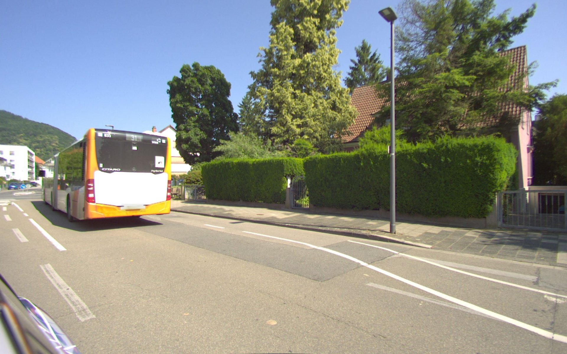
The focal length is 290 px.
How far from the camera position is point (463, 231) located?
794 cm

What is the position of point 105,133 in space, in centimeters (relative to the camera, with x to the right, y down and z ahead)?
(-493, -119, 838)

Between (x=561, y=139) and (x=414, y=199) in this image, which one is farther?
(x=561, y=139)

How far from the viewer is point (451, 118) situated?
597 inches

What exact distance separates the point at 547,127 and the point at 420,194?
87.4 feet

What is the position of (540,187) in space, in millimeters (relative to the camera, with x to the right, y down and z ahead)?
(6847, 297, 7718)

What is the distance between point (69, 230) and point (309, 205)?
998cm

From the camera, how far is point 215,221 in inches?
433

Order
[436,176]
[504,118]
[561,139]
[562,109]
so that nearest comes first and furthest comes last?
1. [436,176]
2. [504,118]
3. [561,139]
4. [562,109]

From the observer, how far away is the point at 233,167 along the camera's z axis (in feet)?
53.0

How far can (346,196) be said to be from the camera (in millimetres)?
11403

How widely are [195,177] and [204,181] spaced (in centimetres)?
288

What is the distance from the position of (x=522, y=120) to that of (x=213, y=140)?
24.2 meters

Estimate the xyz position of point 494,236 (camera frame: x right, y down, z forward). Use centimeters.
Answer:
(531, 145, 727)

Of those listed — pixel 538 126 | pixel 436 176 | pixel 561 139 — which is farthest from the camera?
pixel 538 126

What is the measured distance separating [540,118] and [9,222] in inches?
1513

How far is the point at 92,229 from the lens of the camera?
9029mm

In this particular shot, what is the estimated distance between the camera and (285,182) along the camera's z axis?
1384 centimetres

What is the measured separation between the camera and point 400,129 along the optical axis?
13.4m

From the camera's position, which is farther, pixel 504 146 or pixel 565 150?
pixel 565 150

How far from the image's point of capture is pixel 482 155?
27.1ft

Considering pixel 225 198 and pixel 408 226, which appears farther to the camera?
pixel 225 198

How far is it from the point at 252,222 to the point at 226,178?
6.17 metres
